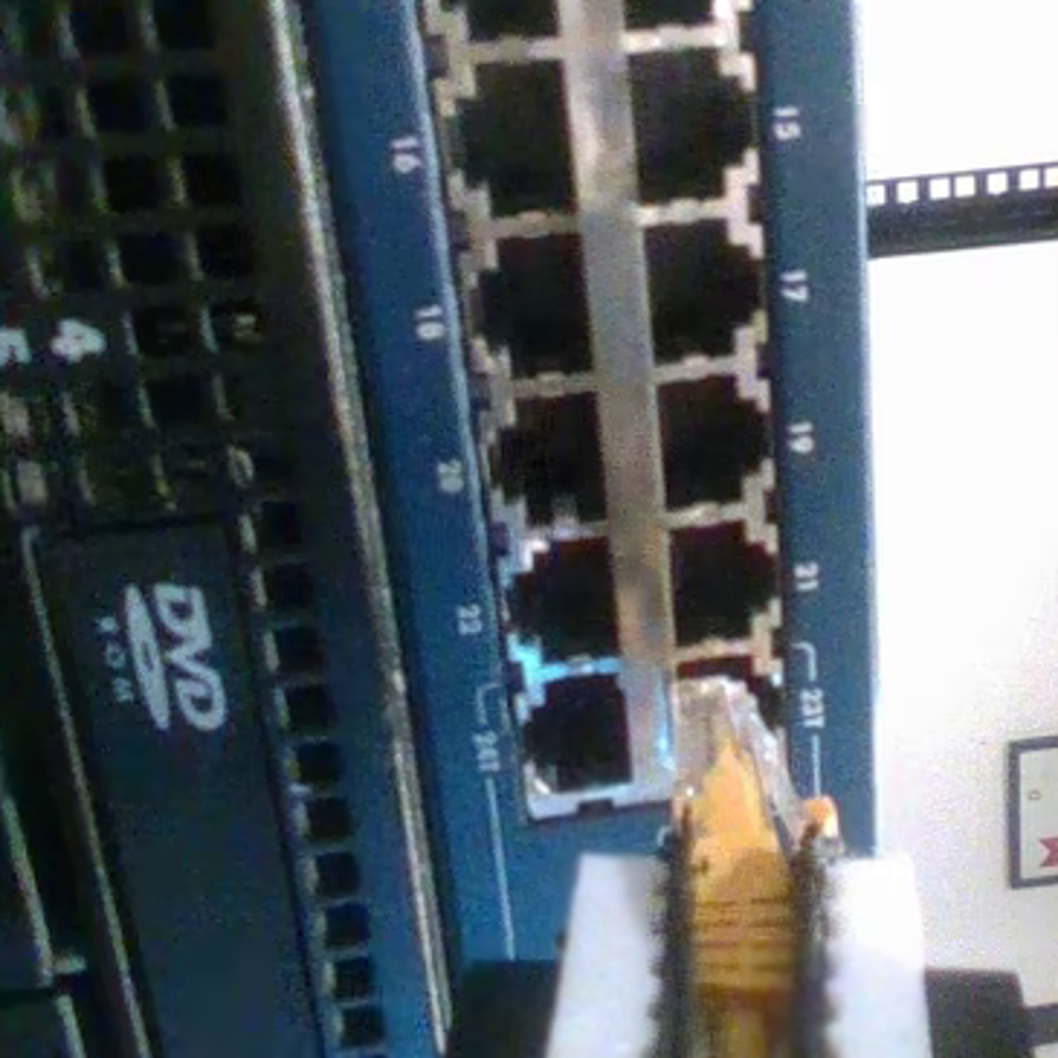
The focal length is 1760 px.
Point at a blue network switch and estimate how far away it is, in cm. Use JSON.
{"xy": [813, 262], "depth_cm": 15.0}
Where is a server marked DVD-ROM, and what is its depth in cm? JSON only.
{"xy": [192, 700], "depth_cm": 14.5}
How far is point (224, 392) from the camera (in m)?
0.14
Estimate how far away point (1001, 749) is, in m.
3.98
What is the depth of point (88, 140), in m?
0.13
